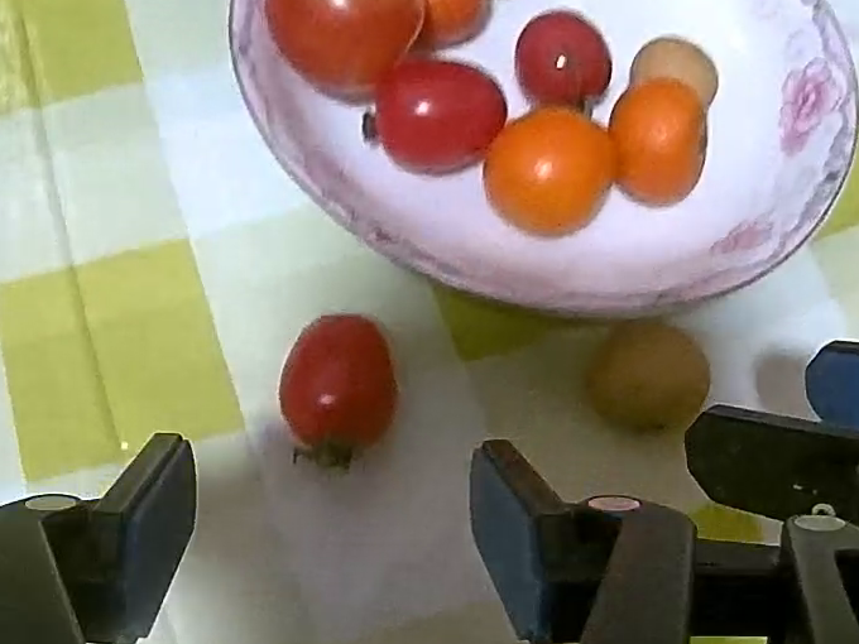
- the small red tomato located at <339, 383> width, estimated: 2.7 cm.
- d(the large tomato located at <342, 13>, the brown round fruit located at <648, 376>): 11.5 cm.
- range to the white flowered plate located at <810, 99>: 24.7 cm.
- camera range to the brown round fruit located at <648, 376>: 20.8 cm.
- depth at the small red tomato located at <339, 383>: 20.3 cm.
